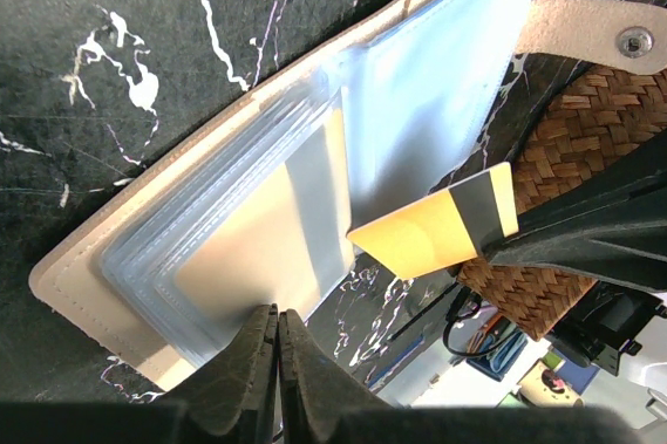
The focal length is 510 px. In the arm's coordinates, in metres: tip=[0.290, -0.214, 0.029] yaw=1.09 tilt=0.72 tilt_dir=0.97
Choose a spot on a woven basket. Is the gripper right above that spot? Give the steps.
Woven basket: pixel (614, 108)
Where the gripper would land: (238, 277)
Offset right in the picture ≈ 0.226 m
Offset up in the picture ≈ -0.037 m, after correcting for the viewing angle (in raw pixels, the point is above the landing spot)
Picture right, in the arm's axes = (cos(yaw), sin(yaw)) = (cos(1.09), sin(1.09)) = (0.462, 0.887)
Picture up, in the arm's axes = (-sin(yaw), cos(yaw)) = (-0.887, 0.462)
Move = offset right × picture right + offset up × picture up = 0.226 × (0.462, 0.887) + (-0.037) × (-0.887, 0.462) = (0.137, 0.183) m
Target = tip + move = (0.290, -0.214) + (0.137, 0.183) = (0.427, -0.031) m
Length of the move = √(0.137² + 0.183²) = 0.229 m
Lined up (within 0.02 m)? 0.229 ≥ 0.02, so no
